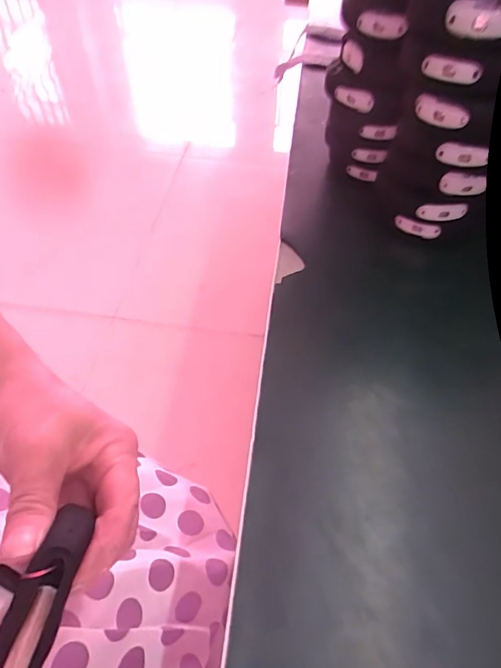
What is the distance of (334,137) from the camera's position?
0.362 metres

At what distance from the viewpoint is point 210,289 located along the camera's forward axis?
1456mm

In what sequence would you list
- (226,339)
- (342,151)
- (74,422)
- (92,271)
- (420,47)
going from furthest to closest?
(92,271), (226,339), (342,151), (420,47), (74,422)

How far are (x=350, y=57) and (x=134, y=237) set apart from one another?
51.98 inches

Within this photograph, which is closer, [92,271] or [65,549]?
[65,549]

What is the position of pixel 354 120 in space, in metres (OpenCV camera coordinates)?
(0.075, -0.155, 0.333)

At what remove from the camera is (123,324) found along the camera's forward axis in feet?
3.961

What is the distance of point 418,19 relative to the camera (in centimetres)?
24.5

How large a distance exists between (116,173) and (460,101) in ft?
5.365

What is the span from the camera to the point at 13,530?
0.620ft

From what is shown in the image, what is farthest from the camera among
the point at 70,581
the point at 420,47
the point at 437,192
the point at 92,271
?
the point at 92,271

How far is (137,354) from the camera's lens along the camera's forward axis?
114.7 cm

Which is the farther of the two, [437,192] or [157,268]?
[157,268]

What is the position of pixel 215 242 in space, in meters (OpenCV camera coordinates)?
(-0.117, -0.306, 1.543)

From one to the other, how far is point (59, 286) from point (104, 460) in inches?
50.49

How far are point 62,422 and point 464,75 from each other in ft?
0.875

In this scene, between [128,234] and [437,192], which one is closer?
[437,192]

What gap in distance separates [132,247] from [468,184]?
1.355m

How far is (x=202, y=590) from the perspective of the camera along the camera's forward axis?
0.335 meters

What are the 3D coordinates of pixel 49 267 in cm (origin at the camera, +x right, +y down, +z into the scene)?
(-62.2, -20.5, 142.3)

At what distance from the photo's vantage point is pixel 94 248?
1493 millimetres

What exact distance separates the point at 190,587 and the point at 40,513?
0.574 feet

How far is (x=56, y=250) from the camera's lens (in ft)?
4.821
